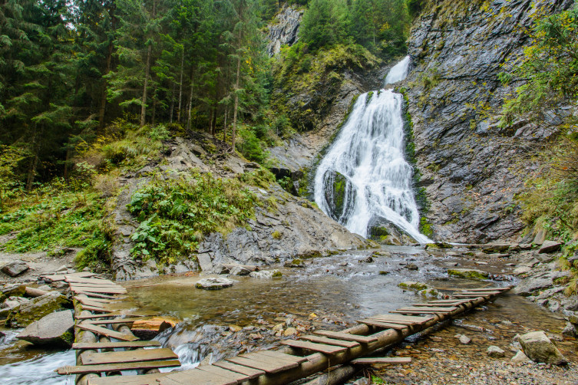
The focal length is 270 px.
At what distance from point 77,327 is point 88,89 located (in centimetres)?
2067

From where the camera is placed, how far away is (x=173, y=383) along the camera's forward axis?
2.06 metres

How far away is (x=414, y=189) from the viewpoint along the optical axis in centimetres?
2059

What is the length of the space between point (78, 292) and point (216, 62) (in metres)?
17.1

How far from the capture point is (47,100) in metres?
17.4

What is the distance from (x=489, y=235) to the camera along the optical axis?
15.4m

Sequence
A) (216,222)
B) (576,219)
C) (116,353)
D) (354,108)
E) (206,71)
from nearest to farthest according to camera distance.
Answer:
(116,353), (576,219), (216,222), (206,71), (354,108)

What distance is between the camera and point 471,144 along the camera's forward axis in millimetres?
19491

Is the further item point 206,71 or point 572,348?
point 206,71

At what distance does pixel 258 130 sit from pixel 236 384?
24109mm

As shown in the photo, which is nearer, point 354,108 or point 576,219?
point 576,219

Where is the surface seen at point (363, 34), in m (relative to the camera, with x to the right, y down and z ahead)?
(10.79, -22.90, 38.83)

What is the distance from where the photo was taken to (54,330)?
405 cm

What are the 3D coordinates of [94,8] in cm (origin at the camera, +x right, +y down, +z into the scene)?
(-1375, -1305, 1950)

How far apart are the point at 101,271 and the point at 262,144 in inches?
697

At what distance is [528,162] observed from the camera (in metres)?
15.8

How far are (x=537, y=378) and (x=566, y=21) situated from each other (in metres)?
6.95

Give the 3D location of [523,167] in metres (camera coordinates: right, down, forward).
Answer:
(14.15, -1.51, 15.96)

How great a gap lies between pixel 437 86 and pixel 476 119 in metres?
6.08

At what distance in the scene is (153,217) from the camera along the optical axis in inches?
375

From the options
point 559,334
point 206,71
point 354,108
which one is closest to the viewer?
point 559,334

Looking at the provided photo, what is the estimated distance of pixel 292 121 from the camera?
3198 centimetres

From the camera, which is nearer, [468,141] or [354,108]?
[468,141]
